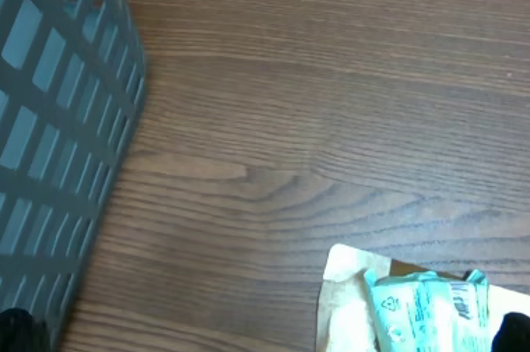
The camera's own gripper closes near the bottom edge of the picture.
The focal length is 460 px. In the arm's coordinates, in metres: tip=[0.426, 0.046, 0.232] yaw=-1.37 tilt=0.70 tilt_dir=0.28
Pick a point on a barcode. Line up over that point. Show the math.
Barcode: at (459, 288)
Spot straight below the gripper: (276, 304)
Offset right in the picture ≈ 0.120 m
Offset up in the picture ≈ 0.012 m
Picture right, in the arm's axes = (cos(yaw), sin(yaw)) = (cos(-1.37), sin(-1.37)) = (0.199, -0.980)
Picture up, in the arm's axes = (-sin(yaw), cos(yaw)) = (0.980, 0.199)
Move = offset right × picture right + offset up × picture up = 0.120 × (0.199, -0.980) + 0.012 × (0.980, 0.199) = (0.036, -0.115) m
Goal = tip + move = (0.426, 0.046) + (0.036, -0.115) = (0.462, -0.069) m
Length of the move = √(0.036² + (-0.115)²) = 0.121 m
Lined up before the move (within 0.02 m)? 0.121 ≥ 0.02, so no
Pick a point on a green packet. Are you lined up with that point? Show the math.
Green packet: at (431, 309)
Spot straight below the gripper: (276, 304)
Offset right in the picture ≈ 0.099 m
Offset up in the picture ≈ -0.001 m
Picture right, in the arm's axes = (cos(yaw), sin(yaw)) = (cos(-1.37), sin(-1.37)) = (0.199, -0.980)
Picture up, in the arm's axes = (-sin(yaw), cos(yaw)) = (0.980, 0.199)
Move = offset right × picture right + offset up × picture up = 0.099 × (0.199, -0.980) + (-0.001) × (0.980, 0.199) = (0.019, -0.097) m
Goal = tip + move = (0.426, 0.046) + (0.019, -0.097) = (0.445, -0.051) m
Length of the move = √(0.019² + (-0.097)²) = 0.099 m
Lined up (within 0.02 m)? 0.099 ≥ 0.02, so no
